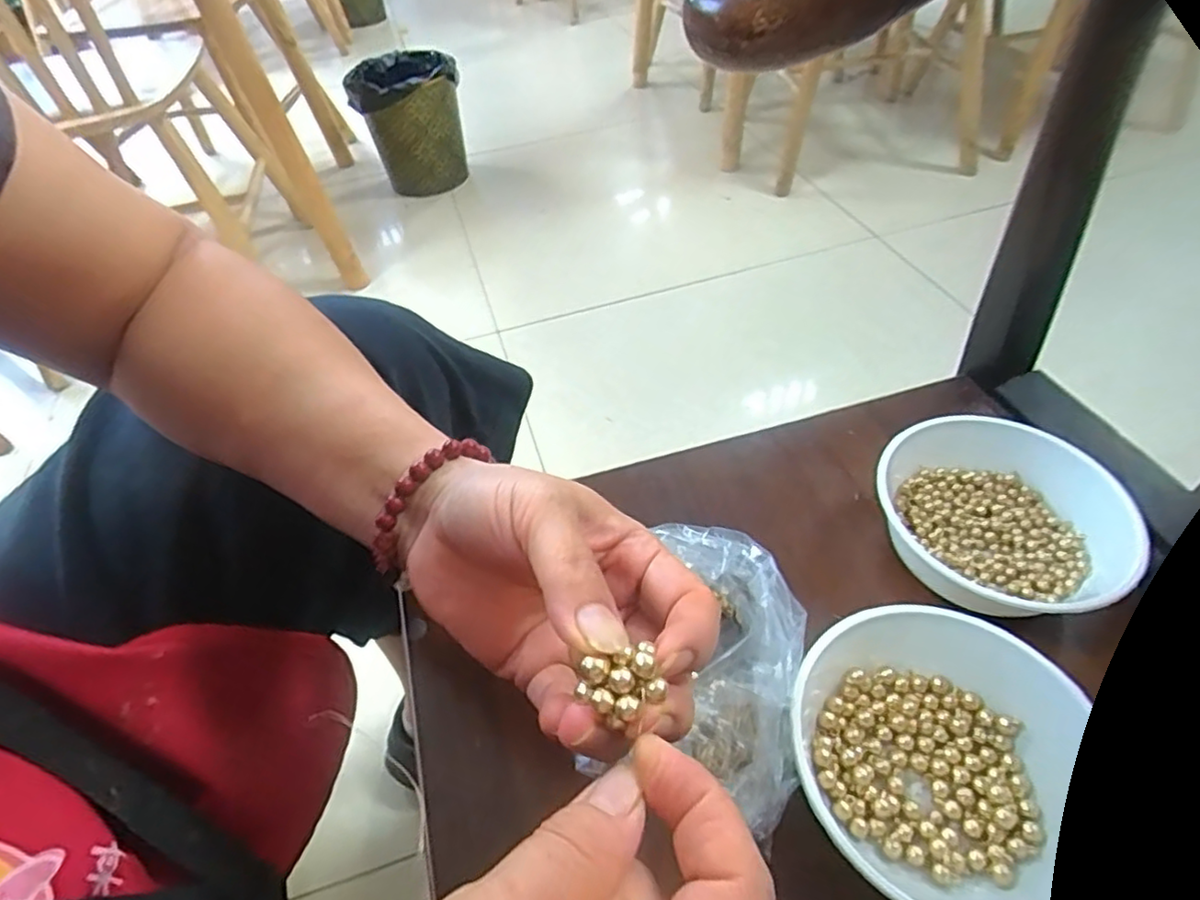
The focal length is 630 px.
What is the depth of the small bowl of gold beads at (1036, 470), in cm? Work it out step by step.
Edges: (884, 515), (1143, 515)
Real size ≈ 13.2 cm
Size in pixels = 1143 − 884 = 259 px
Depth = focal length × real size / size in pixels = 630 × 13.2 / 259 = 32.1 cm
